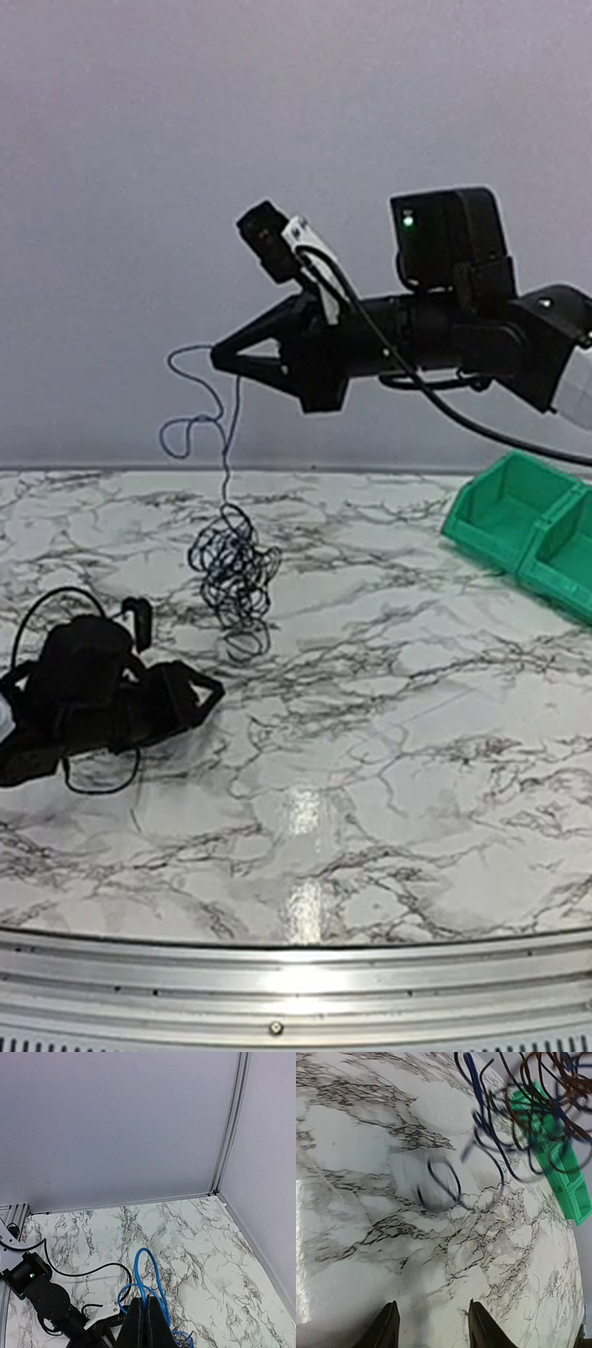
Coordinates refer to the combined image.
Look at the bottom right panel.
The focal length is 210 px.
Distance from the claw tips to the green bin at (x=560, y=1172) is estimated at forty-four centimetres.
